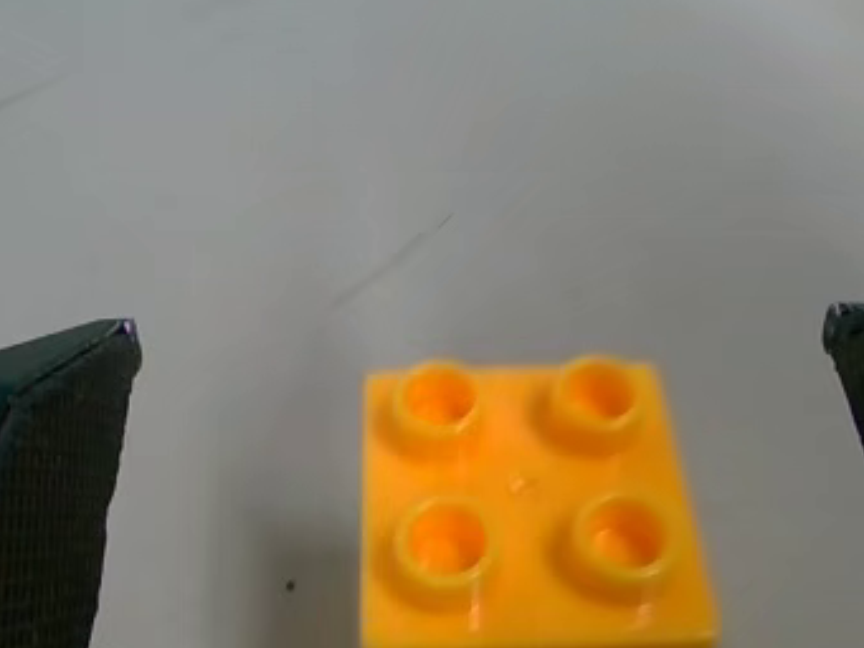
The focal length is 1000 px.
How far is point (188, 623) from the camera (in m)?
0.13
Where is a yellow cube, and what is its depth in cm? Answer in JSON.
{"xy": [533, 575], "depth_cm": 9.5}
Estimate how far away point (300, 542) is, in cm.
13.5
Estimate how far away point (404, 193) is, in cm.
19.2
